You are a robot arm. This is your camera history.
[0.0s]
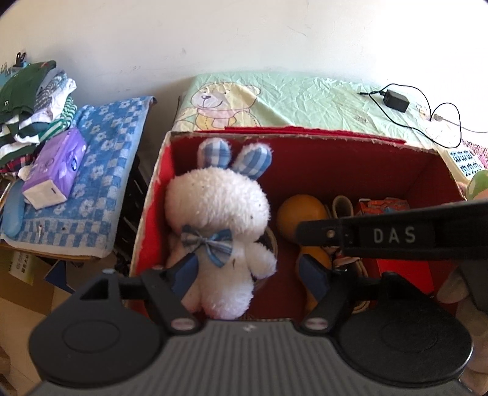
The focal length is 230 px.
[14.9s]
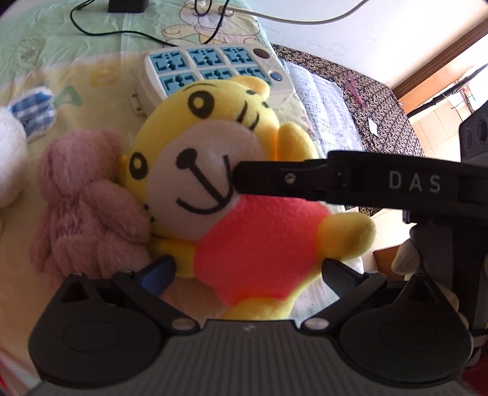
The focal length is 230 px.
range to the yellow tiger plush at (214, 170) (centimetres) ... 12.0
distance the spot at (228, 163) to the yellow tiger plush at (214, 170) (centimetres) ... 0.9
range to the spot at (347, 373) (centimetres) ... 3.9
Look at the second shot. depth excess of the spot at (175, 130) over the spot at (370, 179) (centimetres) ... 4.6
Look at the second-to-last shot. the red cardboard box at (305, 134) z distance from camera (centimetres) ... 19.2
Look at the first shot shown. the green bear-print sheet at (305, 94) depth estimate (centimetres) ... 47.5
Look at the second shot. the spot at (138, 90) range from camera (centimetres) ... 18.2
